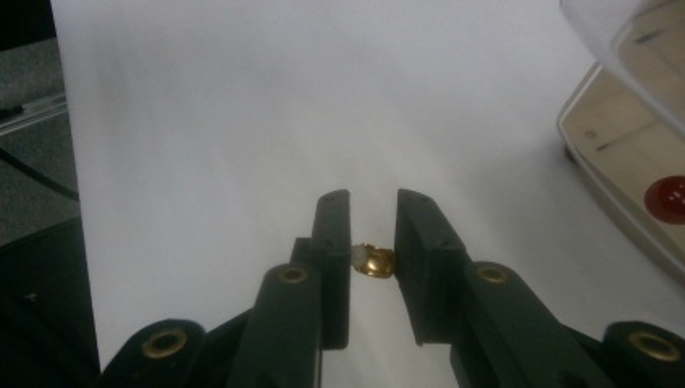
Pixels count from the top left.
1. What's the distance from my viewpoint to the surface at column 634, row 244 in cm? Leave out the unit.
17.2
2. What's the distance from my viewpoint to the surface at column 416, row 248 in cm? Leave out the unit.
8.0
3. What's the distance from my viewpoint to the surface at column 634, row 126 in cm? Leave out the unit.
17.1
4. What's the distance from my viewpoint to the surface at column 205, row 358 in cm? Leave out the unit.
6.0
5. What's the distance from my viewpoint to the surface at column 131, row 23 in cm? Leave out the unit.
26.9
